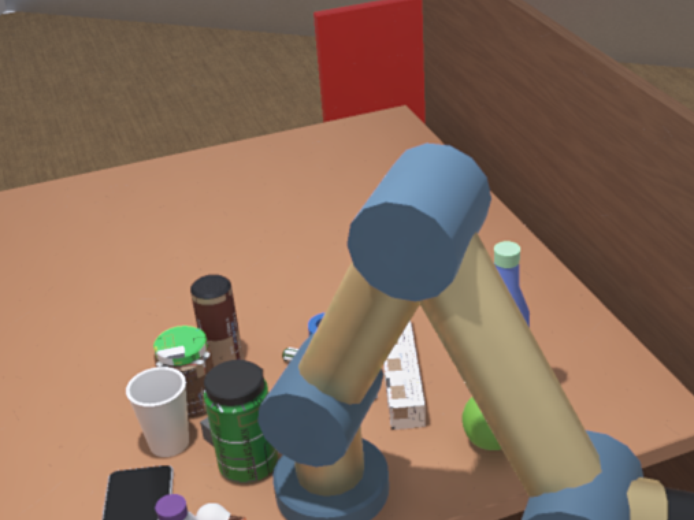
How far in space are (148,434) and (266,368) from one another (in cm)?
20.6

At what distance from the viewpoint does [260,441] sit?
114.8 centimetres

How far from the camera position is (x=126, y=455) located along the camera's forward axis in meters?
1.236

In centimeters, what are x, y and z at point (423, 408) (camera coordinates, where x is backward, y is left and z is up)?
(-121.9, -9.4, -18.3)

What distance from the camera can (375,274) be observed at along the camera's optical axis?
0.882m

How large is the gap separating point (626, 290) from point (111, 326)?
75.0 cm

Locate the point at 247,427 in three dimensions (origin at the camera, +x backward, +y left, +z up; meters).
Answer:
(-1.127, 0.113, -0.189)

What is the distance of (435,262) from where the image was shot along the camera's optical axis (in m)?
0.849

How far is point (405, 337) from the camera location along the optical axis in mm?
1328

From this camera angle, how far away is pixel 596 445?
93.5 centimetres

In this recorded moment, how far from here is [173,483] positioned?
118.6 centimetres

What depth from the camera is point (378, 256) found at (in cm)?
87.0

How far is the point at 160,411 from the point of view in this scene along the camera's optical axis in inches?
46.25

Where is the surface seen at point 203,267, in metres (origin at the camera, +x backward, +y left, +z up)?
(-1.569, 0.223, -0.012)

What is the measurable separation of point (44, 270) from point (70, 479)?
478 millimetres
